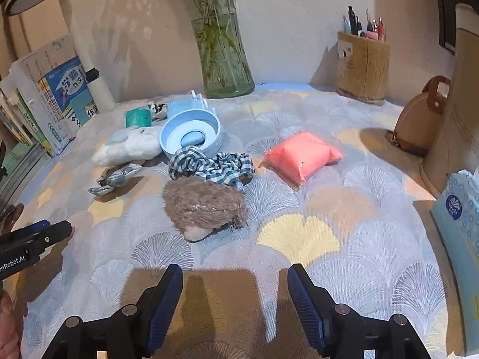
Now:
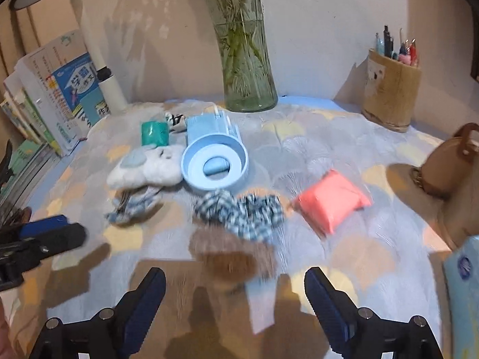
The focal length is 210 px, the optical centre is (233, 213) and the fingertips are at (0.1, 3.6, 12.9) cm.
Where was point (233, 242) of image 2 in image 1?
[200, 186]
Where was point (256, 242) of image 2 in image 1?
[223, 184]
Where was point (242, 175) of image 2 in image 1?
[215, 140]
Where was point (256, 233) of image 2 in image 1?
[223, 176]
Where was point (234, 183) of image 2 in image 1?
[207, 147]
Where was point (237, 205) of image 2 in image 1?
[206, 157]
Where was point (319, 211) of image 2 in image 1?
[288, 162]
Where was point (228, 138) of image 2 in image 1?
[203, 113]
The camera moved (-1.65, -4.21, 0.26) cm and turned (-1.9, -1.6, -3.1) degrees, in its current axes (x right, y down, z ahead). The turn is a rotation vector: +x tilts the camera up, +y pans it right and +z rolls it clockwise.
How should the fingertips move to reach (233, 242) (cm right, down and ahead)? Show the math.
Match in image 1: (200, 186)
Lens distortion: small
Without the rotation = (200, 186) rotated by (1.9, 1.6, 3.1) degrees = (208, 177)
Disparity in y = 177 - 242 = -65 px
Pixels from centre = 177 - 213 = -36 px
Depth = (focal length × move down - pixels from centre × move ahead) / disparity = (210 × (-4.21) - (-36) × 0.26) / (-65) = (-884.1 - (-9.36)) / (-65) = -874.74 / (-65) = 13.5 cm
Right of the camera = (x - centre x) × depth / focal length = (233 - 233) × 13.5 / 210 = 0.0 cm
Down from the camera = (y - centre y) × depth / focal length = (242 - 213) × 13.5 / 210 = 1.9 cm
From the fingertips = (right, down, depth) - fingertips = (0.0, 1.9, 13.5) - (0.1, 3.6, 12.9) = (-0.1, -1.7, 0.6) cm
Between the fingers? maybe
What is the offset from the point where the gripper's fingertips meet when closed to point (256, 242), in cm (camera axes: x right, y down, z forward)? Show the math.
Match in image 1: (223, 184)
Lens distortion: small
Without the rotation = (223, 184) rotated by (1.9, 1.6, 3.1) degrees = (231, 177)
Disparity in y = 177 - 242 = -65 px
Pixels from centre = 177 - 213 = -36 px
Depth = (focal length × move down - pixels from centre × move ahead) / disparity = (210 × (-4.21) - (-36) × 0.26) / (-65) = (-884.1 - (-9.36)) / (-65) = -874.74 / (-65) = 13.5 cm
Right of the camera = (x - centre x) × depth / focal length = (256 - 233) × 13.5 / 210 = 1.5 cm
Down from the camera = (y - centre y) × depth / focal length = (242 - 213) × 13.5 / 210 = 1.9 cm
From the fingertips = (right, down, depth) - fingertips = (1.5, 1.9, 13.5) - (0.1, 3.6, 12.9) = (1.4, -1.7, 0.6) cm
Between the fingers? maybe
